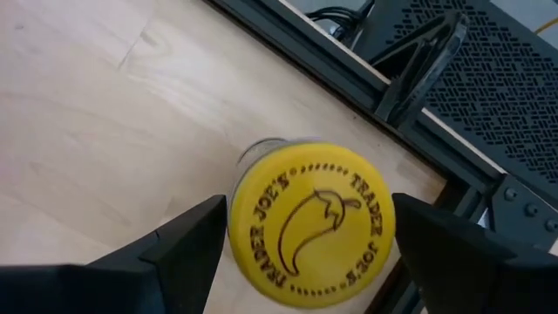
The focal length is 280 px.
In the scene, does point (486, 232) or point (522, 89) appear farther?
point (522, 89)

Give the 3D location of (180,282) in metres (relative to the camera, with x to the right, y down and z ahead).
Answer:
(-0.025, 0.030, 0.069)

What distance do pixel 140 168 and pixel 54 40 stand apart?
0.285 feet

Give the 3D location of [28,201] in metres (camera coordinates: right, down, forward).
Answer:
(-0.147, 0.025, 0.163)

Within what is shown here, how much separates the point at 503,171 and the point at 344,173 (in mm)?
175

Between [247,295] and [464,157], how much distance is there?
0.556 ft

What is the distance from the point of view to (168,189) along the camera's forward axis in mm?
174

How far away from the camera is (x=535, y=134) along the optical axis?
0.477 m

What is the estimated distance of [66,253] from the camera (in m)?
0.167

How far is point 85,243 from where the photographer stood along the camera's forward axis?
16.8 cm

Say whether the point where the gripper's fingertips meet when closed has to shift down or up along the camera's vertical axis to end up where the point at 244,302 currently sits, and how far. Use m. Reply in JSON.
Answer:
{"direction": "down", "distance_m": 0.076}

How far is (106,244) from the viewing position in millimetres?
170

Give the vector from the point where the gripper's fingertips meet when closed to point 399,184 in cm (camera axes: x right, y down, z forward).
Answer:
(7.2, 0.0, 8.7)

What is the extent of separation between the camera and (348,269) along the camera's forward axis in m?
0.082

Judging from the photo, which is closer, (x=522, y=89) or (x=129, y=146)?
(x=129, y=146)

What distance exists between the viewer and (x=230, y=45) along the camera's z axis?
175 millimetres

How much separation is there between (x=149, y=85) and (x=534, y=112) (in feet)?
1.966

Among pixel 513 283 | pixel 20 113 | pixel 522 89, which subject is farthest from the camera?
pixel 522 89

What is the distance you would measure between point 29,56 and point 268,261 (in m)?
0.182

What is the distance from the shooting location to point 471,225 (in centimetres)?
7.8

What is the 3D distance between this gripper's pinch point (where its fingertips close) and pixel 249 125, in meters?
0.086

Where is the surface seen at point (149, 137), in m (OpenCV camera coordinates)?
(-0.080, -0.013, 0.171)

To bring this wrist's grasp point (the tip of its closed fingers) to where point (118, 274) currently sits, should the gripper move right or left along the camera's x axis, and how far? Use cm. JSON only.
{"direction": "left", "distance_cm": 3.8}

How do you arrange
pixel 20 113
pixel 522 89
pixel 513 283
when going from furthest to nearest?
pixel 522 89 → pixel 20 113 → pixel 513 283

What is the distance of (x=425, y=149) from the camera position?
179mm

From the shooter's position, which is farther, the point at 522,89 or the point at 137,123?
the point at 522,89

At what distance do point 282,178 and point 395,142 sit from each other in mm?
141
